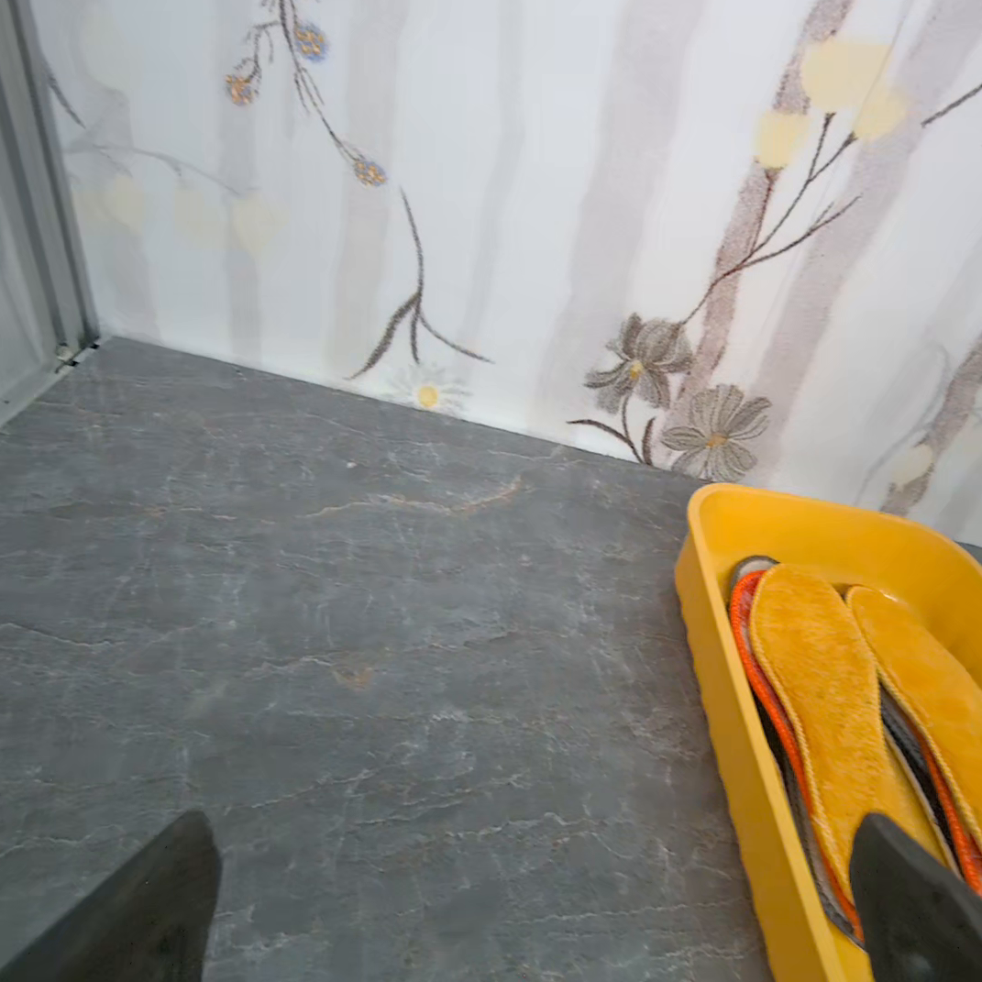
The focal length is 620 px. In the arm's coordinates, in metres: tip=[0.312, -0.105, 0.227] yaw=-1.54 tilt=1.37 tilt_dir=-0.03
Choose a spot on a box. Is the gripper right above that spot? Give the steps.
Box: pixel (722, 682)
Spot straight below the gripper: below the image
Error right in the image: about 0.148 m
Error up in the image: about 0.163 m
Image right, in the arm's axes = (cos(yaw), sin(yaw)) = (cos(-1.54), sin(-1.54)) = (0.031, -1.000)
Image up, in the arm's axes = (-sin(yaw), cos(yaw)) = (1.000, 0.031)
Move = error right * image right + error up * image up = 0.148 * (0.031, -1.000) + 0.163 * (1.000, 0.031) = (0.168, -0.143) m
Target = tip + move = (0.312, -0.105) + (0.168, -0.143) = (0.480, -0.248) m
Length of the move = sqrt(0.168^2 + (-0.143)^2) = 0.221 m
Lined up (within 0.02 m)? 0.221 >= 0.02, so no
